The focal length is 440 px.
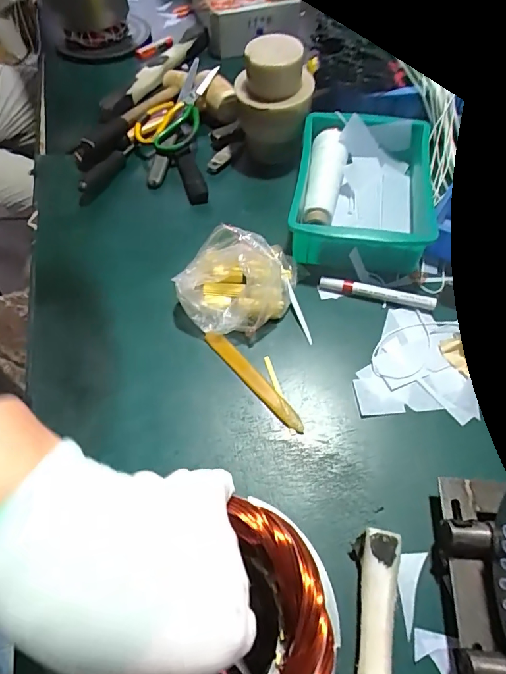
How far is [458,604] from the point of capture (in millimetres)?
358

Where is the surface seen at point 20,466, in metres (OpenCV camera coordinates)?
(-0.089, 0.050, 0.169)

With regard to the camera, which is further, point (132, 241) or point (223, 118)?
point (223, 118)

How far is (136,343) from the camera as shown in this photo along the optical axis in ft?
1.818

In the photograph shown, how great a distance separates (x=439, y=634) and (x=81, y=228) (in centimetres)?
63.7

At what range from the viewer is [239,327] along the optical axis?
51.8 cm

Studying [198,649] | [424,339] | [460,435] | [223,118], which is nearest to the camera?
[198,649]

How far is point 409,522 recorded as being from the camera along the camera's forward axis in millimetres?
416

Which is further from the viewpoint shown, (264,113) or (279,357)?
(264,113)

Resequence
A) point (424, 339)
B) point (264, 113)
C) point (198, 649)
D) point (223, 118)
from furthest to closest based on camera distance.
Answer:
point (223, 118) → point (264, 113) → point (424, 339) → point (198, 649)

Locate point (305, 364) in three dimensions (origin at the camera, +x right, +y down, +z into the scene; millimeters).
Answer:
(61, 33, 511)

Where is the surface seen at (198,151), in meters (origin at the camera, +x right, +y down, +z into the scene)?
(-0.089, -0.304, 0.719)

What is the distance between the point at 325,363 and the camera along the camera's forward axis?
50.9cm

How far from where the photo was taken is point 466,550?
1.206 feet

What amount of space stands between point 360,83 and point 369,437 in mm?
476

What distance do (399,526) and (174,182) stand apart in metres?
0.543

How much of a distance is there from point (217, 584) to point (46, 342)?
44.8 centimetres

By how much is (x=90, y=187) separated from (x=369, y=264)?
1.352 ft

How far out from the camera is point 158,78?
29.41 inches

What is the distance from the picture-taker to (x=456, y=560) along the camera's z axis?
373mm

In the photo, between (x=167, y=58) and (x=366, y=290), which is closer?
(x=366, y=290)

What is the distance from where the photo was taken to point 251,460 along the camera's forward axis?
457 mm

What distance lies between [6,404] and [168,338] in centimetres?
36.4
